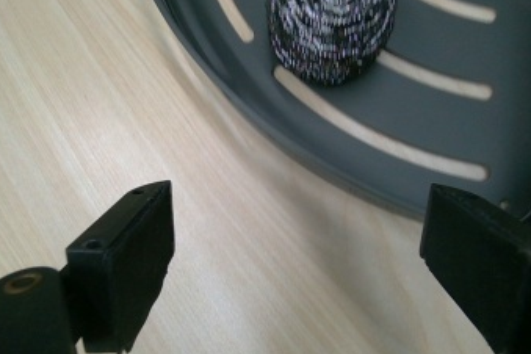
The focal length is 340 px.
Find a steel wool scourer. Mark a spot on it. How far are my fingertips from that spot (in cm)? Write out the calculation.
Where the fingertips would meet: at (291, 195), depth ≈ 11.2 cm
Steel wool scourer: at (334, 30), depth ≈ 14.5 cm
Forward = object depth - fingertip depth = 14.5 - 11.2 = 3.3 cm
Right of the fingertips ≈ 2.1 cm
Down from the fingertips ≈ -6.8 cm
Total distance = sqrt(forward^2 + right^2 + down^2) = sqrt(3.3^2 + 2.1^2 + (-6.8)^2) = 7.8 cm
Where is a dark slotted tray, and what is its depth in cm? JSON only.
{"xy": [433, 121], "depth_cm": 17.0}
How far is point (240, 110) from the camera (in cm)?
18.3
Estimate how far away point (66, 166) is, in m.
0.193
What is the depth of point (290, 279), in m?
0.171
